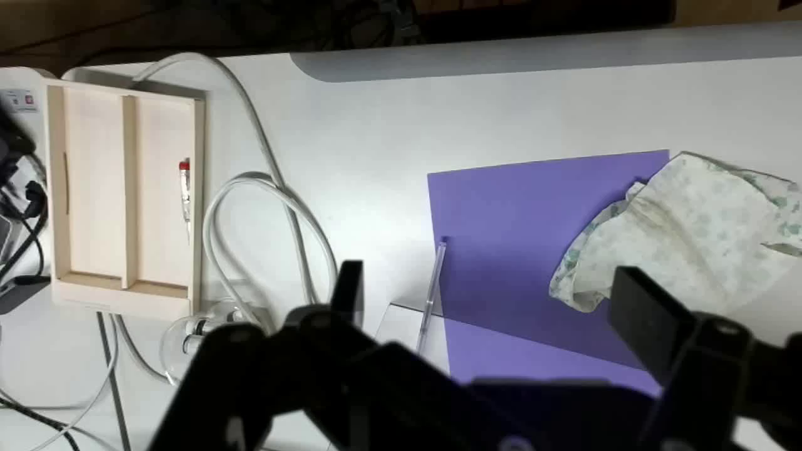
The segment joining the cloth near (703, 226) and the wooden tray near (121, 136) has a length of 26.8 inches.
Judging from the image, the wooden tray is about 11.4 inches long.
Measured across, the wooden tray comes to 7.7 inches.
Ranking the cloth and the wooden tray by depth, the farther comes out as the wooden tray.
